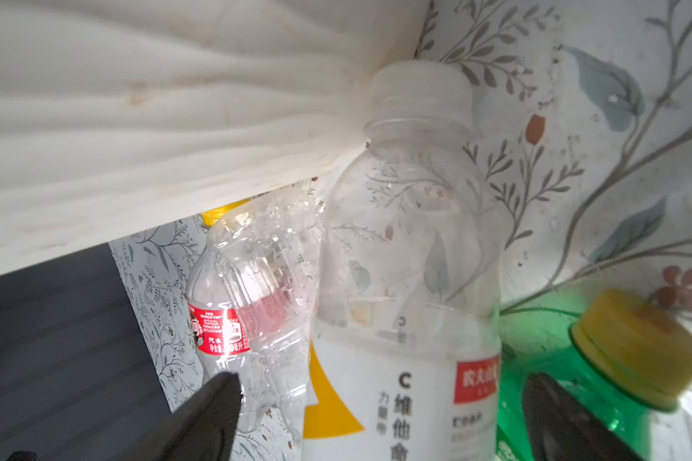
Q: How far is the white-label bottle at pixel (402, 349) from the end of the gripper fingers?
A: 1.8 centimeters
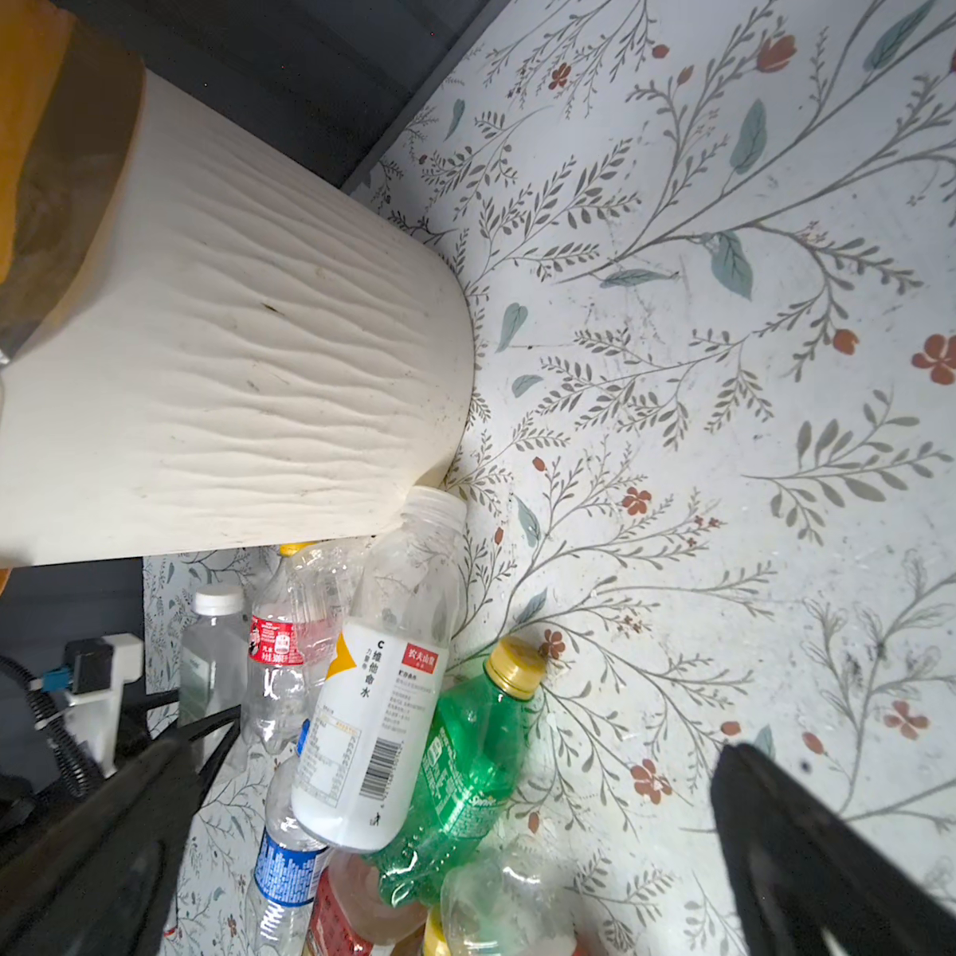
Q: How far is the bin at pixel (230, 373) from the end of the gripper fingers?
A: 19.2 centimeters
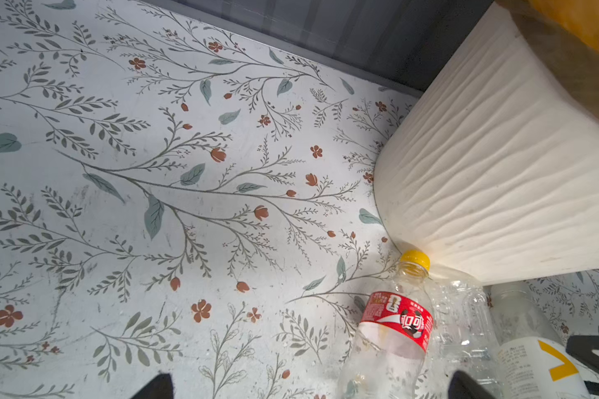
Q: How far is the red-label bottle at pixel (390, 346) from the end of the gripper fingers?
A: 15.9 centimeters
